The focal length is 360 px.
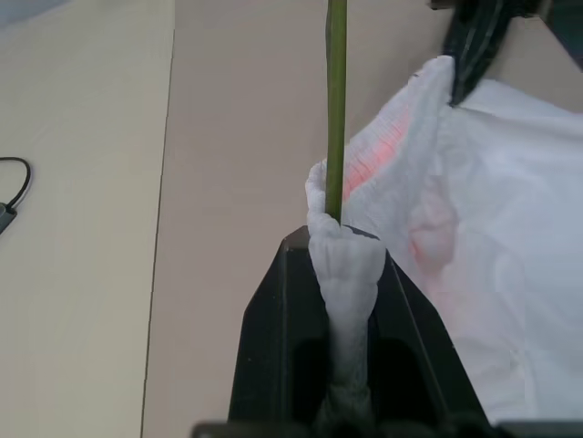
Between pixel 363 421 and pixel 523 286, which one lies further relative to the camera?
pixel 523 286

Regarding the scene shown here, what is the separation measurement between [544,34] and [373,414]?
1.070ft

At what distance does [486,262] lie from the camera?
20.4 cm

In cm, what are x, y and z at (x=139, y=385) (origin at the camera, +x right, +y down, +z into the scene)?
(-11.6, 12.6, 26.8)

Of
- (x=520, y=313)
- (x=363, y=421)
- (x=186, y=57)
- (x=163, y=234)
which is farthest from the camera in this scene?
(x=186, y=57)

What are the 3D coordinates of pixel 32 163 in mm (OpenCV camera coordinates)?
(-333, -71, 450)

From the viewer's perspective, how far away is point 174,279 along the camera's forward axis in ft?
0.98

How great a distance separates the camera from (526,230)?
0.675 ft

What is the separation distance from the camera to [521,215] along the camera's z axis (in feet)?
0.69

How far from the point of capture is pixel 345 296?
0.200ft

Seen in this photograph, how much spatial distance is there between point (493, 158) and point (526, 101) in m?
0.05

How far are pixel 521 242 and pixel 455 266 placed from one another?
1.52 inches

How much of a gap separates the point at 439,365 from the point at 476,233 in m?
0.18

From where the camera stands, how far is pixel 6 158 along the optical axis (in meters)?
0.47

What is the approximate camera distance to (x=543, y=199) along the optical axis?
0.21 meters

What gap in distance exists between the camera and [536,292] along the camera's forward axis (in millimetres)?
192

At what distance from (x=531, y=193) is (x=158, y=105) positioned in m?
0.38

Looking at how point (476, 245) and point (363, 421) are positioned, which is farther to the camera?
point (476, 245)

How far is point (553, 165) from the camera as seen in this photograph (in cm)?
21.6

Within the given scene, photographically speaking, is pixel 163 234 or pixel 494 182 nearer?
pixel 494 182

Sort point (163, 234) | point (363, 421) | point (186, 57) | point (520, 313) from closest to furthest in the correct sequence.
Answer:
point (363, 421)
point (520, 313)
point (163, 234)
point (186, 57)

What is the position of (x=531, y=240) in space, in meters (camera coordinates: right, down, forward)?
(0.136, 0.012, 0.203)

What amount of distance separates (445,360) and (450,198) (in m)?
0.18
